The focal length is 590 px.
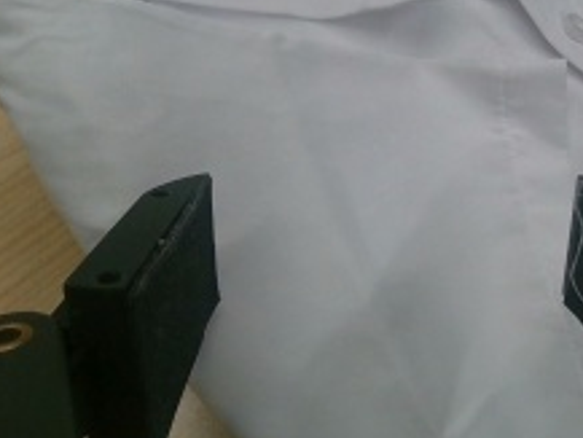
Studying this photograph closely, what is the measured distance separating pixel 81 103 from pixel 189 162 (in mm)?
30

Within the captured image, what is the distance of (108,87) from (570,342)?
11.5 centimetres

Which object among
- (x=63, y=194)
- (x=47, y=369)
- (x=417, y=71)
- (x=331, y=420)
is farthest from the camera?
(x=417, y=71)

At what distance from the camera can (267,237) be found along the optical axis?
0.390 ft

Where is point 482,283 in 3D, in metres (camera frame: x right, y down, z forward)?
(0.038, 0.013, 0.114)

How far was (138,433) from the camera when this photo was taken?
7.3cm

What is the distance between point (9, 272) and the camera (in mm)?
142

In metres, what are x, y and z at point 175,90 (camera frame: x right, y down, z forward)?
(-0.028, -0.031, 0.143)

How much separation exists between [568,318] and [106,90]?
0.113 m

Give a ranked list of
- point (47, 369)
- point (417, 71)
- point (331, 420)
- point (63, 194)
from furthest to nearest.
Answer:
point (417, 71), point (63, 194), point (331, 420), point (47, 369)

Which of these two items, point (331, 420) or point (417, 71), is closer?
point (331, 420)

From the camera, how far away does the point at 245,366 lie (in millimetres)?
102

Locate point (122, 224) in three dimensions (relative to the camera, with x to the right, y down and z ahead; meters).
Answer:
(-0.023, 0.001, 0.084)

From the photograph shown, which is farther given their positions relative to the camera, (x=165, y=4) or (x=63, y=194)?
(x=165, y=4)

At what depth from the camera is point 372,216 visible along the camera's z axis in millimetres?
124

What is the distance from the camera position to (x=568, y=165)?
0.140m

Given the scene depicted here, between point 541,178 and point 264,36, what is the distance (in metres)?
0.080

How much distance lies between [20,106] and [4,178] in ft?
0.088

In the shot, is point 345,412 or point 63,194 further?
point 63,194

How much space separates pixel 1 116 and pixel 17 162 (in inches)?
0.64

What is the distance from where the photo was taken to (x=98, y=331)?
0.069 meters

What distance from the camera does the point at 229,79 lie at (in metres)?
0.145

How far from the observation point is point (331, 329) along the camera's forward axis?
0.345 ft
